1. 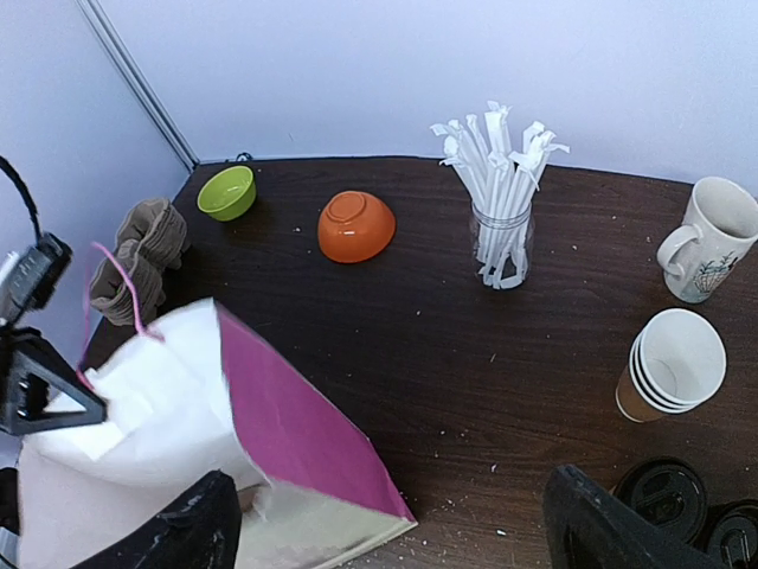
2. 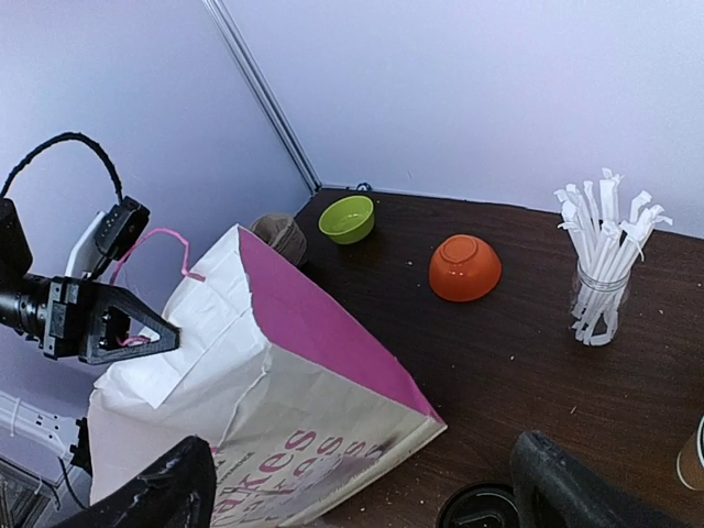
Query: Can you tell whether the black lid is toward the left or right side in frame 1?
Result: right
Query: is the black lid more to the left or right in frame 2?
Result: right
